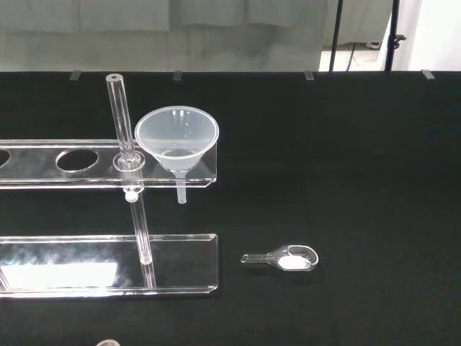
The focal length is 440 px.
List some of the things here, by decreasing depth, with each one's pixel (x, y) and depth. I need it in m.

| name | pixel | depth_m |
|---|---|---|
| clear glass weighing scoop | [287, 257] | 0.612 |
| clear glass tube | [137, 207] | 0.533 |
| white plastic funnel | [178, 137] | 0.492 |
| clear acrylic rack | [178, 151] | 0.484 |
| clear glass tube | [114, 81] | 0.422 |

